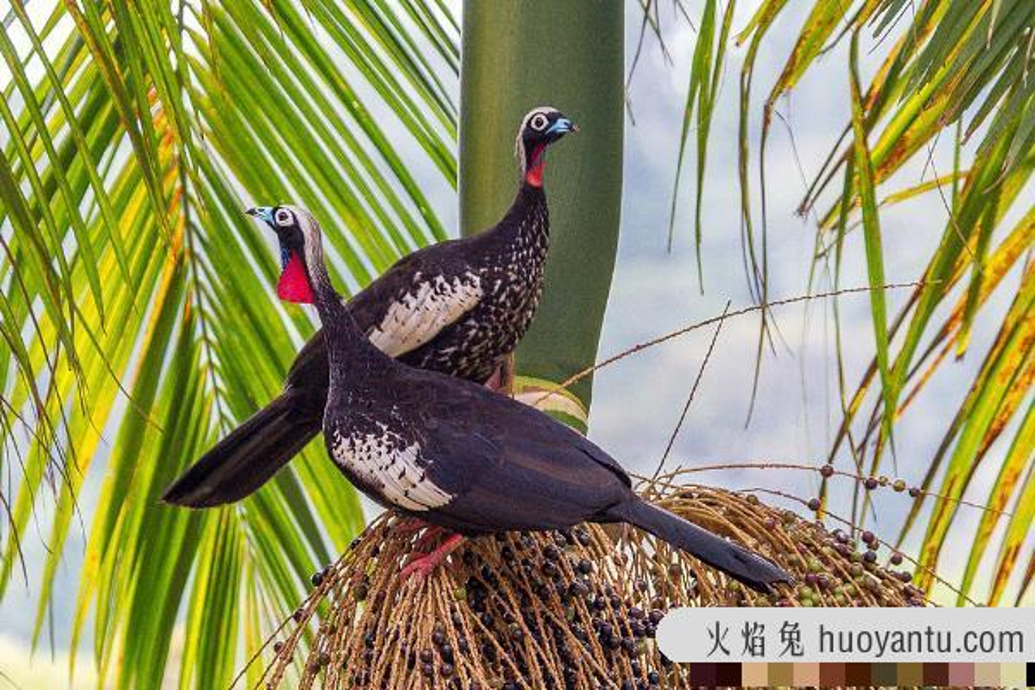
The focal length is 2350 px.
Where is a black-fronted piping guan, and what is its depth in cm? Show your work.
Position in the image: (471, 445)
Edges: (275, 228), (765, 590)
Size in the image = √((765 - 275)² + (590 - 228)²) = 609 px
Physical size ≈ 57.0 cm
Depth = focal length × physical size / size in the image = 2350 × 57.0 / 609 = 220.0 cm
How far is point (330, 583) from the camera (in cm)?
224.3
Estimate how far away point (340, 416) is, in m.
2.232
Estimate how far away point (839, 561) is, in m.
2.275
